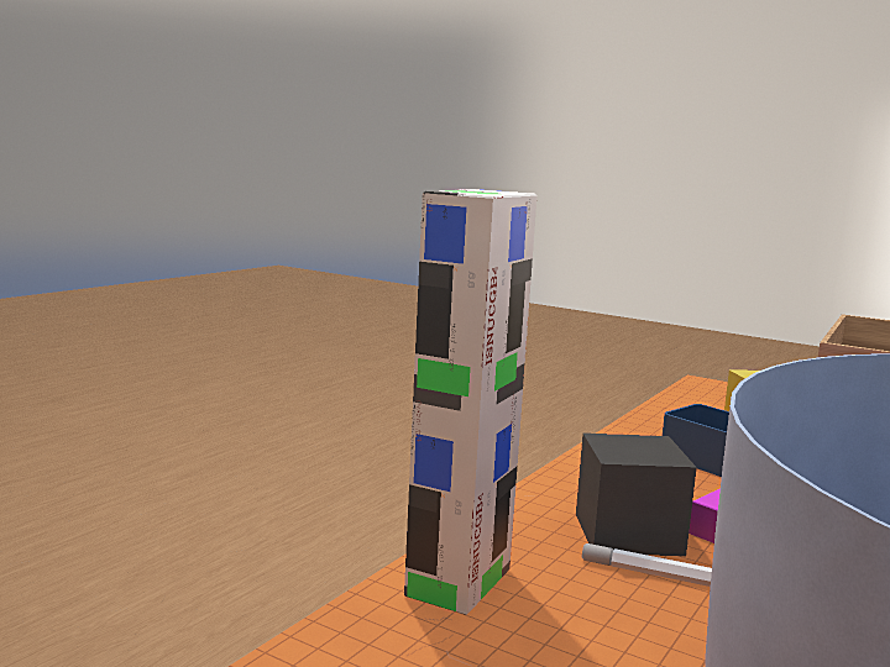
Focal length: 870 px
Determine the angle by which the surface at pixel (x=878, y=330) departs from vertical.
Approximately 0°.
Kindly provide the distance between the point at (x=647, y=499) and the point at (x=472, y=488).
Approximately 11 cm.
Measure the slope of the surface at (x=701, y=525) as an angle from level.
Approximately 90°.
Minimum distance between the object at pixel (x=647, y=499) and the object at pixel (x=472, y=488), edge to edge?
Approximately 5 cm.
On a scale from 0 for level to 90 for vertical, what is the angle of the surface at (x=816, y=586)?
Approximately 89°.
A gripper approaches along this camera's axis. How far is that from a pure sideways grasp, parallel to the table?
Approximately 12°.
